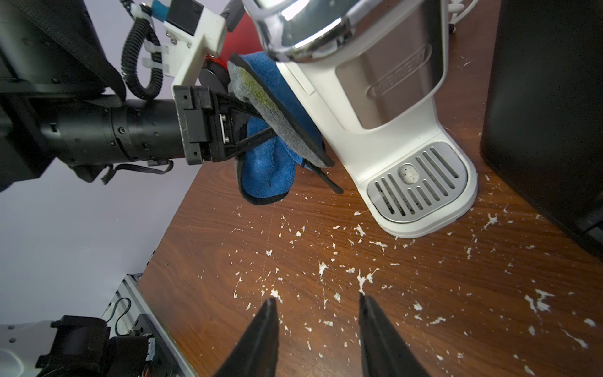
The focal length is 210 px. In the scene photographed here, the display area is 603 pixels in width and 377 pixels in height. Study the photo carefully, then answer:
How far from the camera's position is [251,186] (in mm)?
261

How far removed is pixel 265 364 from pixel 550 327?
21.7cm

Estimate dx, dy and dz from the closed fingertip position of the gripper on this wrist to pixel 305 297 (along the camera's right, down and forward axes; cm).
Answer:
(-0.6, 8.2, 18.5)

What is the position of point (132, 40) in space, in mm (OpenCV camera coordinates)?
(-159, -125, 188)

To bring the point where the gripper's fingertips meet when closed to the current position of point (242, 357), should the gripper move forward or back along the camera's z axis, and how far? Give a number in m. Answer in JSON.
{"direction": "back", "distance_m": 0.035}

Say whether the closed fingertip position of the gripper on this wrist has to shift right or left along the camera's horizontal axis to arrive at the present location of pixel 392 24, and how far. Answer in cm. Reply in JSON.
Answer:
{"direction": "right", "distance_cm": 4.3}

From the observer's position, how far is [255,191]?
26.3 cm

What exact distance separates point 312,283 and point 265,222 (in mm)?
149

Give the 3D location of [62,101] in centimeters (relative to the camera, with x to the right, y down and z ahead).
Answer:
(-21.2, -7.0, 18.0)

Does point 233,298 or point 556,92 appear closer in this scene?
point 556,92

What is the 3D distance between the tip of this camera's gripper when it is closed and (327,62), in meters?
0.123

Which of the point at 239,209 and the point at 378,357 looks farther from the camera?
the point at 239,209

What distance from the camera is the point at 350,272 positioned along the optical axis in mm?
261

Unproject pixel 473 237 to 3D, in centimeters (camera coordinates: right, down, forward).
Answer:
(16.1, 4.3, 20.8)

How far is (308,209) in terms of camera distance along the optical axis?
0.342 m

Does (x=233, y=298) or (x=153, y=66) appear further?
(x=233, y=298)

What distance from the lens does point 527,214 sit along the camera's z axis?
0.634 ft

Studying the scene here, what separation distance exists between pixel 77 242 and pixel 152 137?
569 millimetres

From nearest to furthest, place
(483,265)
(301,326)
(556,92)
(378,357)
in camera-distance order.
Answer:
(378,357) → (556,92) → (483,265) → (301,326)

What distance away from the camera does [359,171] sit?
0.895ft

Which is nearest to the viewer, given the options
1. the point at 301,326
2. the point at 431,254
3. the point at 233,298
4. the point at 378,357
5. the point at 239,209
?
the point at 378,357

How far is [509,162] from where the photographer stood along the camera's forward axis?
0.639 ft

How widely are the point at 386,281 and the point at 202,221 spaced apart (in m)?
0.450

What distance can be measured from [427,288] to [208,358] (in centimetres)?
33.5

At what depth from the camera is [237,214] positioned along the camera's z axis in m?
0.448

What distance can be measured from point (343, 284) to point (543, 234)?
19.2cm

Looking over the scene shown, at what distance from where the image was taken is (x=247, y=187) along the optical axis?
0.259 metres
